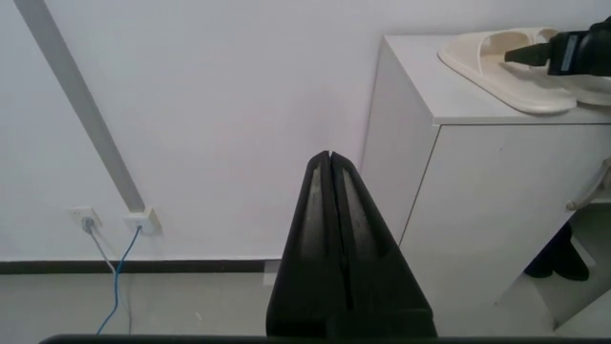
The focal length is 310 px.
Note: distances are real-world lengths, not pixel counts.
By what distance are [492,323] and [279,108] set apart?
801mm

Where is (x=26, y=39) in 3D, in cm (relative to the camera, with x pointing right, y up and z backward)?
(-50.6, 24.9, -57.1)

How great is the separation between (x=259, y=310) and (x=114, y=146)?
2.106ft

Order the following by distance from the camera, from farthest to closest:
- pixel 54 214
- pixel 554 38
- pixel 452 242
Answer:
pixel 54 214, pixel 452 242, pixel 554 38

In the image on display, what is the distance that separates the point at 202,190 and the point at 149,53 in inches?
14.39

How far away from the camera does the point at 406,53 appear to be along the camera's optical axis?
503 millimetres

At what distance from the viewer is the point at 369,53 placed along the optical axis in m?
0.60

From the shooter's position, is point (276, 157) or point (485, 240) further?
point (276, 157)

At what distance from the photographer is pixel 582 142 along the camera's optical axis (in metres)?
0.38

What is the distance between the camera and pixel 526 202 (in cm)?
45.3

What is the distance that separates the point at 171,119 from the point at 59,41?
9.12 inches

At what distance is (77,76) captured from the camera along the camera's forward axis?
0.62 meters

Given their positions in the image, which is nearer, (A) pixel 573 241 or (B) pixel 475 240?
(B) pixel 475 240

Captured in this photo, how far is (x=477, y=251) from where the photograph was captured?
0.54 m

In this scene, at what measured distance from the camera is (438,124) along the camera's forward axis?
358 mm

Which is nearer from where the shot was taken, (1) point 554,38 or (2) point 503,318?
(1) point 554,38

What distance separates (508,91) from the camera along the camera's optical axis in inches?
14.69

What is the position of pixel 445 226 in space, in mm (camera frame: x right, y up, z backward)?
(215, -77, -481)

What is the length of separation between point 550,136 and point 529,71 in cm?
10.2

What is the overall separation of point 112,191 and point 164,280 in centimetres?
39.7

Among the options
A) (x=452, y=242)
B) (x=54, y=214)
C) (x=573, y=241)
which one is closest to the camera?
(x=452, y=242)

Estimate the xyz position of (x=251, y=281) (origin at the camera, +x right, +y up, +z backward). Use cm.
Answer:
(-18.0, -35.7, -107.2)

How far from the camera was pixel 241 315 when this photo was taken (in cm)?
99.5
